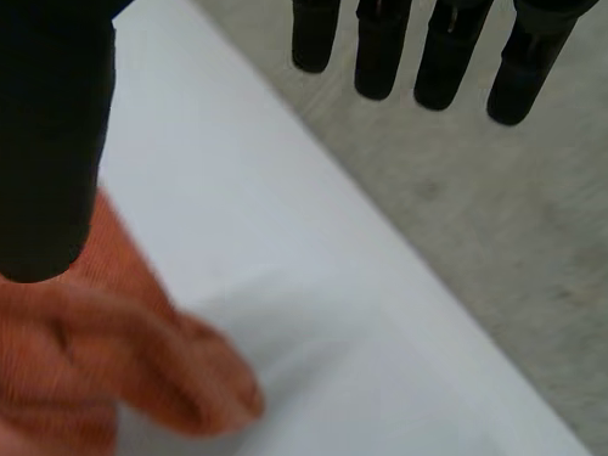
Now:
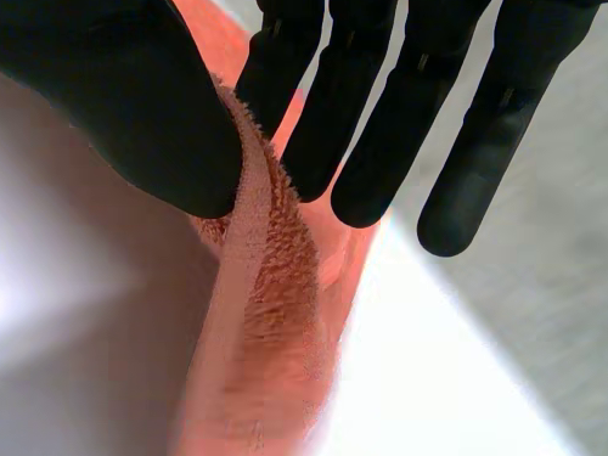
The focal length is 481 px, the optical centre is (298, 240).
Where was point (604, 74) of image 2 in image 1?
[600, 94]
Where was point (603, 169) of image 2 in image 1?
[603, 186]
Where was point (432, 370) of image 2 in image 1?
[431, 385]
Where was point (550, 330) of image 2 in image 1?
[559, 343]
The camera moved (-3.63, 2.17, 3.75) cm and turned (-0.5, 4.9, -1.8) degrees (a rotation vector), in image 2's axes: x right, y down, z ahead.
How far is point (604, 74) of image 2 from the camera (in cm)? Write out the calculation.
Same point in image 1: (600, 94)
Lens distortion: small
With the camera's turn undone = (600, 94) rotated by (0.5, -4.9, 1.8) degrees = (550, 105)
Disparity in x = 550 - 604 = -54 px
Pixels from centre = 550 - 298 = 252 px
Depth = (focal length * move right - pixels from centre * move ahead) / disparity = (481 * (-3.63) - 252 * 3.75) / (-54) = (-1746.03 - 945) / (-54) = -2691.03 / (-54) = 49.8 cm
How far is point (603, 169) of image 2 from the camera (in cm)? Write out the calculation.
Same point in image 1: (603, 186)
Lens distortion: small
With the camera's turn undone = (603, 186) rotated by (0.5, -4.9, 1.8) degrees = (550, 193)
Disparity in x = 550 - 603 = -53 px
Pixels from centre = 550 - 298 = 252 px
Depth = (focal length * move right - pixels from centre * move ahead) / disparity = (481 * (-3.63) - 252 * 3.75) / (-53) = (-1746.03 - 945) / (-53) = -2691.03 / (-53) = 50.8 cm
